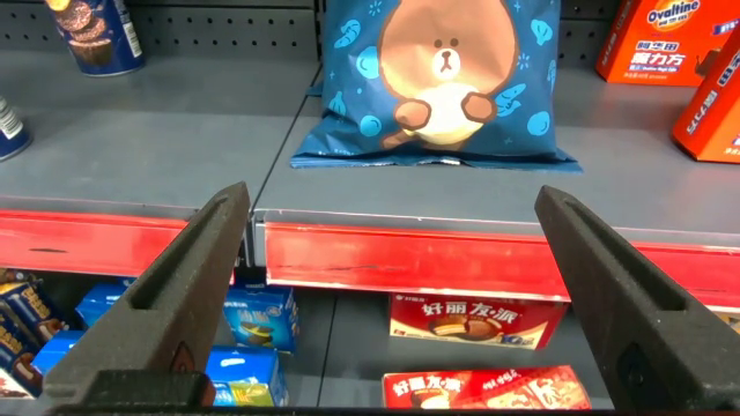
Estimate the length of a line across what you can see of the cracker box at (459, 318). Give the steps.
Actual span: about 24.7 cm
Edge pixels: (391, 314), (557, 326)
Apparent span = sqrt((557 - 391)^2 + (326 - 314)^2) = 166 px
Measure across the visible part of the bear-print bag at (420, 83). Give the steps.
Actual span: about 16.1 cm
Edge pixels: (324, 82), (554, 85)
Apparent span = sqrt((554 - 324)^2 + (85 - 82)^2) = 230 px
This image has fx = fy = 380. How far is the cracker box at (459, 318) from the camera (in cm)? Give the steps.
Depth = focal length * actual span / apparent span = 380 * 24.7 / 166 = 56.5 cm
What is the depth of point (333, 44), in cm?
26.0
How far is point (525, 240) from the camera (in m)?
0.223
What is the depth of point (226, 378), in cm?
46.6
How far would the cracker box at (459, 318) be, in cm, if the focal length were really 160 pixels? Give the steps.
Depth = focal length * actual span / apparent span = 160 * 24.7 / 166 = 23.8 cm
